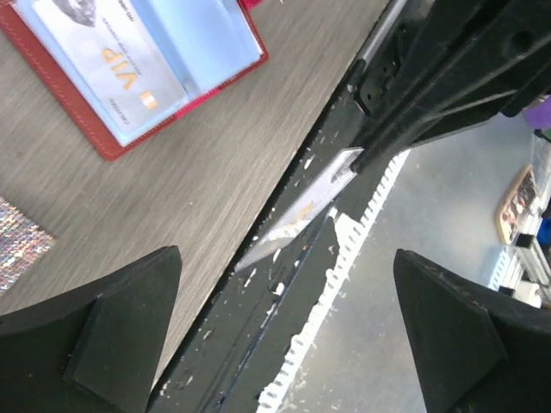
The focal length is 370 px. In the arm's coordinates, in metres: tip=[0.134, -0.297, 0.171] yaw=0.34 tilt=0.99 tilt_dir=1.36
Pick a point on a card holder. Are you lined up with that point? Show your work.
Card holder: at (132, 59)
Going straight down, the gripper lands at: (153, 218)
Offset right in the picture: about -0.015 m
Offset up in the picture: about 0.109 m
Picture right, in the arm's axes = (cos(yaw), sin(yaw)) = (cos(0.34), sin(0.34)) = (0.943, 0.333)
Picture up, in the arm's axes = (-sin(yaw), cos(yaw)) = (-0.333, 0.943)
Move = offset right * picture right + offset up * picture up = -0.015 * (0.943, 0.333) + 0.109 * (-0.333, 0.943) = (-0.050, 0.098) m
Target = tip + move = (0.134, -0.297) + (-0.050, 0.098) = (0.084, -0.199) m
Distance to move = sqrt((-0.050)^2 + 0.098^2) = 0.110 m
Lined up (within 0.02 m)? 0.110 >= 0.02, so no
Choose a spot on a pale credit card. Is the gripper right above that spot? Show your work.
Pale credit card: at (98, 30)
Going straight down, the gripper lands at: (153, 218)
Offset right in the picture: about -0.035 m
Offset up in the picture: about 0.123 m
Picture right, in the arm's axes = (cos(yaw), sin(yaw)) = (cos(0.34), sin(0.34)) = (0.943, 0.333)
Picture up, in the arm's axes = (-sin(yaw), cos(yaw)) = (-0.333, 0.943)
Move = offset right * picture right + offset up * picture up = -0.035 * (0.943, 0.333) + 0.123 * (-0.333, 0.943) = (-0.074, 0.104) m
Target = tip + move = (0.134, -0.297) + (-0.074, 0.104) = (0.060, -0.193) m
Distance to move = sqrt((-0.074)^2 + 0.104^2) = 0.128 m
Lined up (within 0.02 m)? 0.128 >= 0.02, so no
